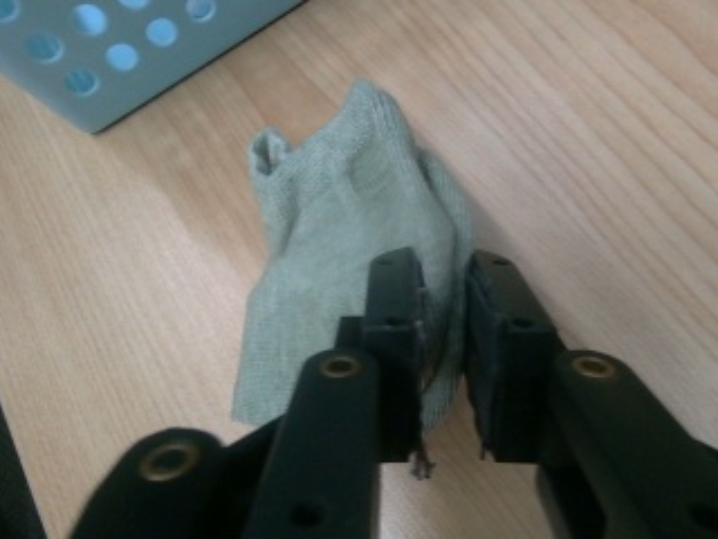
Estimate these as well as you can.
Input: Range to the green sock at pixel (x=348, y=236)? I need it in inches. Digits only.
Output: 4.5
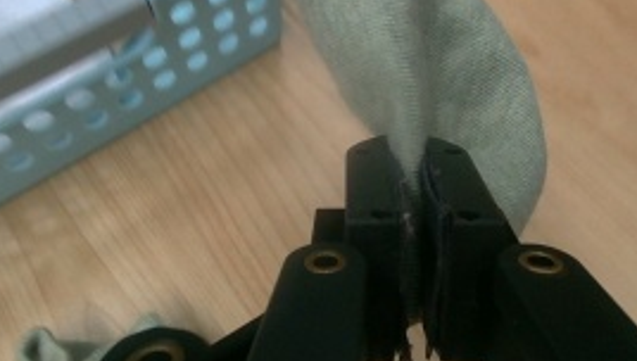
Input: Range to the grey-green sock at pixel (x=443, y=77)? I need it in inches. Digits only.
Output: 3.8
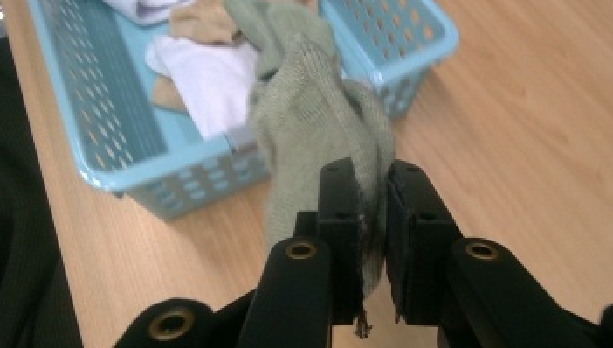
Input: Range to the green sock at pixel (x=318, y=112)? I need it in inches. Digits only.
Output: 4.4
